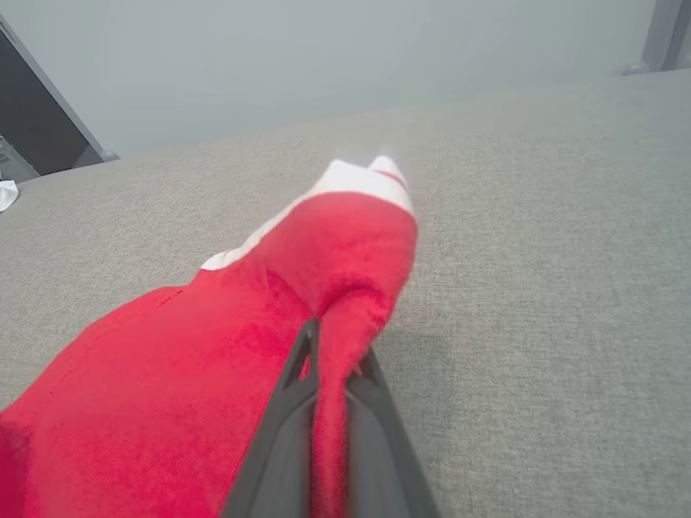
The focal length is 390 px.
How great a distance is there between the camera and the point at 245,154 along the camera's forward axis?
34.7 cm

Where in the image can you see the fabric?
[177, 405]

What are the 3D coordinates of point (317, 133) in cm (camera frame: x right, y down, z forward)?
(-2.4, -10.5, 33.7)

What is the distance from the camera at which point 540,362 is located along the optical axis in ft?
0.493

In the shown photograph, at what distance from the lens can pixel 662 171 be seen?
0.208 metres

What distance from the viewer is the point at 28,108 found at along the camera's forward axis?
4.306 ft

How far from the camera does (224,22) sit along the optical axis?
584 mm

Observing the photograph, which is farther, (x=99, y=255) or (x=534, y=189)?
(x=99, y=255)

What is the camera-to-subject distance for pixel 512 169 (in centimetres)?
23.7

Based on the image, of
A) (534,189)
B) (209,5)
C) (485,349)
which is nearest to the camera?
(485,349)

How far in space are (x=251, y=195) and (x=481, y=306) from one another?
0.183 m

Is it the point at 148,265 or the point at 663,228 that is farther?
the point at 148,265

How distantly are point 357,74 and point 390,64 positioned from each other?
0.050 meters

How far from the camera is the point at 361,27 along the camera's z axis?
561 millimetres

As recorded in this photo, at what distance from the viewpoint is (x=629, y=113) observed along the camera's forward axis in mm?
254

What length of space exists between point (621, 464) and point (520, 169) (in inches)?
6.45

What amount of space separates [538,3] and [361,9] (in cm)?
21.9

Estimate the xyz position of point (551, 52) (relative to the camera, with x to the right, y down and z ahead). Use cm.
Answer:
(27.1, -27.1, 54.4)
